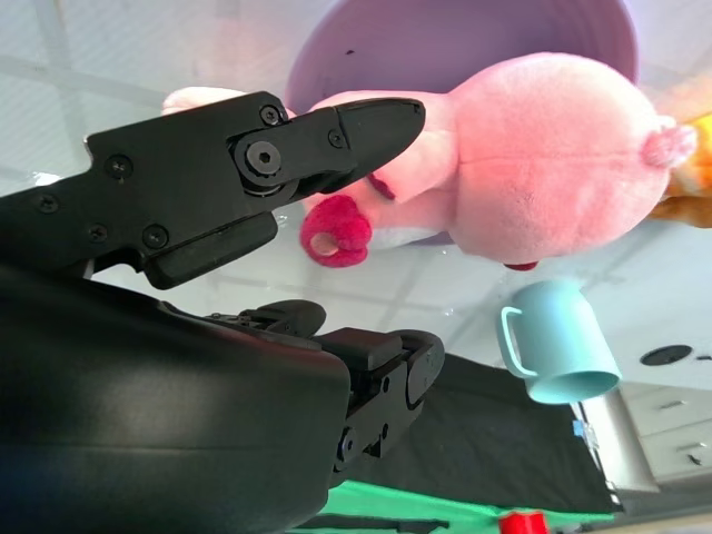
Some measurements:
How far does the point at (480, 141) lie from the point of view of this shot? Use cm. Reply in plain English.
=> Somewhere near 19.1 cm.
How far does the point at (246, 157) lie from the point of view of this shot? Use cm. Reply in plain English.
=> Somewhere near 8.4 cm.
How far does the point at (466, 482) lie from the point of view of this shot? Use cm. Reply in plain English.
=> Somewhere near 80.0 cm.
